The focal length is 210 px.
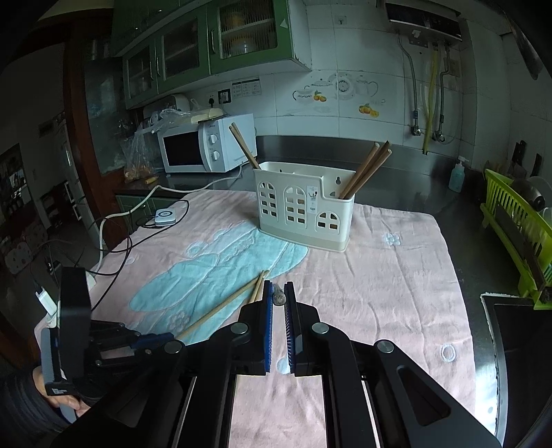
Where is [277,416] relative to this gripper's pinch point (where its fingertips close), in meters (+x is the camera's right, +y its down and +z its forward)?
(0.001, 0.162, 0.040)

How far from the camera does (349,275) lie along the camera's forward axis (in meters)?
0.342

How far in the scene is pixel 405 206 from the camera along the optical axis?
568 mm

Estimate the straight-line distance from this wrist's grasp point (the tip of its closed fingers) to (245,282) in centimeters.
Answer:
23.0

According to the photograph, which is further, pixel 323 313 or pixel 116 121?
pixel 116 121

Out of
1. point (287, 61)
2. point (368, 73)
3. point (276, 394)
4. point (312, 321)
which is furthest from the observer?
point (368, 73)

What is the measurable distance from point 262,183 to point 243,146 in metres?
0.082

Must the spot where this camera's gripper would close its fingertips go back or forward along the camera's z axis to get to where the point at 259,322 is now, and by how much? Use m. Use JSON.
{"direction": "back", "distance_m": 0.043}

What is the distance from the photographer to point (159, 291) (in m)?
0.334

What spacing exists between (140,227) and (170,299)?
33.2cm

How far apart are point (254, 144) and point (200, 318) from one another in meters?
0.980

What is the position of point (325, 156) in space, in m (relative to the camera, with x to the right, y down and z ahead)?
(0.260, -0.405, 1.026)

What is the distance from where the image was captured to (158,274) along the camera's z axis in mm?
371

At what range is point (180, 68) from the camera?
0.711 metres

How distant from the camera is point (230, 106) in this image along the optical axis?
3.467ft

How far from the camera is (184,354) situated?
0.063 meters

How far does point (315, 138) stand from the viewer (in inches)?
39.22

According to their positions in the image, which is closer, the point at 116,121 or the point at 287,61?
the point at 287,61

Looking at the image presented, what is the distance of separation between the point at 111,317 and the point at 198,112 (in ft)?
3.262

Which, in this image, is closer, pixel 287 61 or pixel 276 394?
pixel 276 394

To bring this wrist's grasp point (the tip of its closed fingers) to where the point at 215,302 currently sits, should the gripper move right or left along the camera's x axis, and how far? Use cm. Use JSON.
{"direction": "left", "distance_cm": 9.6}

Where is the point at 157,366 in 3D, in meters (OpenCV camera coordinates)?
(-0.041, 0.046, 0.055)

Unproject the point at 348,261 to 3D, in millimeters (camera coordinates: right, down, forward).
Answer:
(133, 49, 370)

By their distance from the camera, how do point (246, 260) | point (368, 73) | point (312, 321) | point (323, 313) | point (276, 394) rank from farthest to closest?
point (368, 73)
point (246, 260)
point (323, 313)
point (276, 394)
point (312, 321)

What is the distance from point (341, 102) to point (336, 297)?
0.953 meters

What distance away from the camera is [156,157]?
3.664 feet

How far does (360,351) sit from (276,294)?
60 mm
